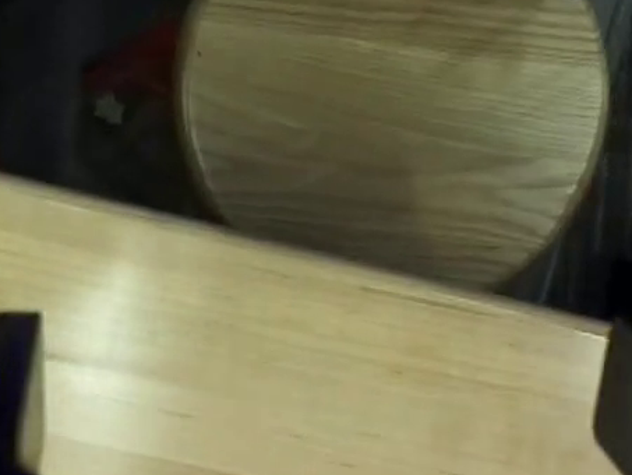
Question: For this image, is the camera closer to the point at (x=141, y=119) or not, when compared with the point at (x=348, y=464)? Yes or no?
Answer: No.

Question: is the point at (x=324, y=102) more distant from the lens than the point at (x=84, y=101)
Yes or no?
Answer: No.

Question: Checking: how far is the point at (x=256, y=268) from my camera right now in cm?
Answer: Estimated at 43.7 cm.

Question: Which is closer to where the photo was taken from, the point at (x=198, y=294) or the point at (x=10, y=109)?
Answer: Looks like the point at (x=198, y=294).

Question: Distance from the point at (x=348, y=464) to the point at (x=324, y=102) in cm?
Answer: Roughly 39.2 cm.

